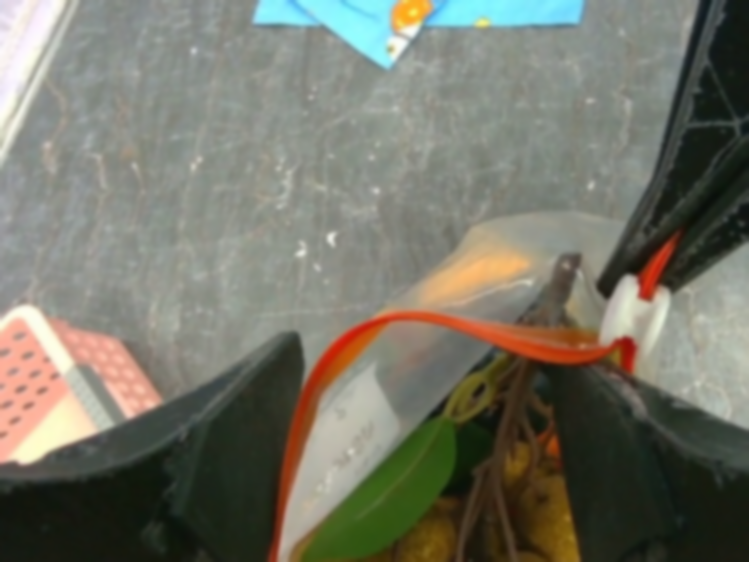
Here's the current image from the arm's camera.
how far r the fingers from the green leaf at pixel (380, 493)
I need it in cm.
3.9 cm
